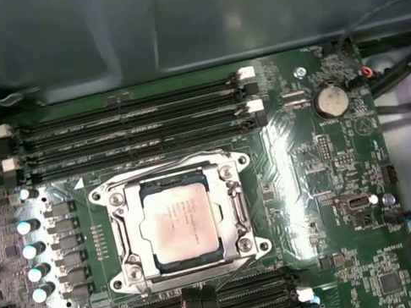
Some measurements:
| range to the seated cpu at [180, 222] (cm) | 20 |
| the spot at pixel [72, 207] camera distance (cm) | 20 |
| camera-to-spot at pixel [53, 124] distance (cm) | 20 |
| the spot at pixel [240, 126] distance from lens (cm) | 21 |
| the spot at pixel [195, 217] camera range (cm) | 20 |
